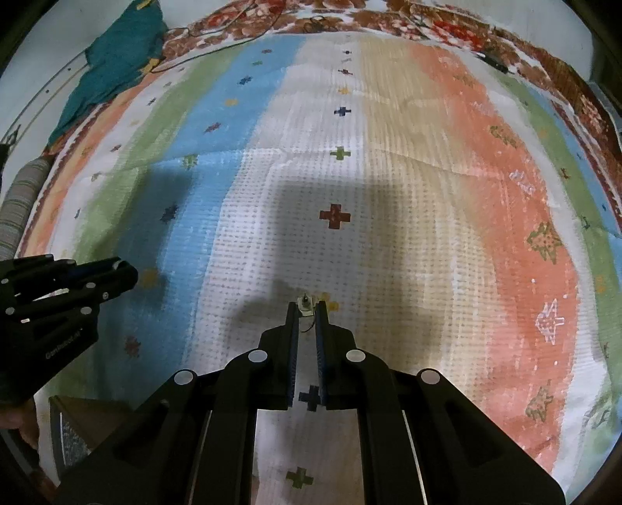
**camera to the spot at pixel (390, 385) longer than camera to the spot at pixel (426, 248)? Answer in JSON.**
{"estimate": false}

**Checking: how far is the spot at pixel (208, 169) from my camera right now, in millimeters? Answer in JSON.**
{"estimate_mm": 194}

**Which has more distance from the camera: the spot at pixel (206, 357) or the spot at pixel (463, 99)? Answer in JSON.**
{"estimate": "spot at pixel (463, 99)"}

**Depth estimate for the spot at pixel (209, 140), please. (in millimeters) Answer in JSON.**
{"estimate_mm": 213}

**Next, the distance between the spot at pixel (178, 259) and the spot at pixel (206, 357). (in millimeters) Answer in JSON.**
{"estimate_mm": 76}

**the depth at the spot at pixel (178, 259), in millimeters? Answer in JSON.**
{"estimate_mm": 162}

